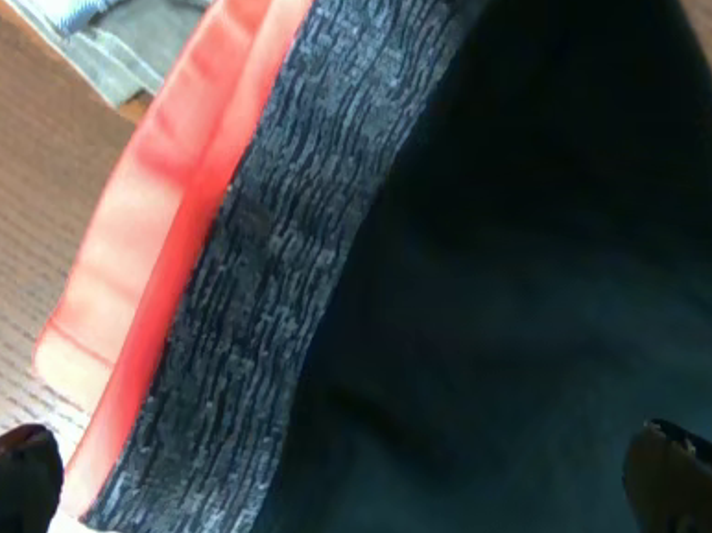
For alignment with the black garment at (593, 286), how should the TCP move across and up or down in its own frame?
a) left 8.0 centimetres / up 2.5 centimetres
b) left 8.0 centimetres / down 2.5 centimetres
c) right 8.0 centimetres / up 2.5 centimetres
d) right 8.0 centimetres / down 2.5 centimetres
d
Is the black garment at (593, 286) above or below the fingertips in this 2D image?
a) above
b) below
a
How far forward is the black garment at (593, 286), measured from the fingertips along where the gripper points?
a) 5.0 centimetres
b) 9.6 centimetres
b
